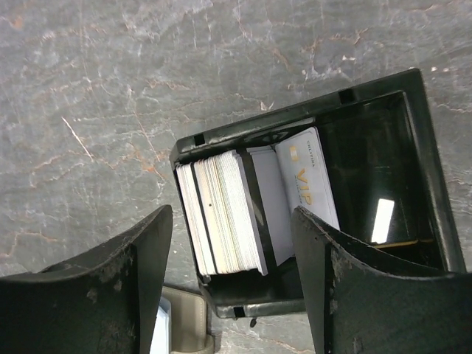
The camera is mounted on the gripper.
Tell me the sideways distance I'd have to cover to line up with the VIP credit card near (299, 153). Right 2.0 inches
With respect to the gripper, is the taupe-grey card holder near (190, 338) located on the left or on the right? Left
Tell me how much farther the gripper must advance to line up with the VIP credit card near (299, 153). 2.6 inches
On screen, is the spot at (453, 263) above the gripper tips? No
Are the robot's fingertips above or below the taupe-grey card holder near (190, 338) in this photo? Above
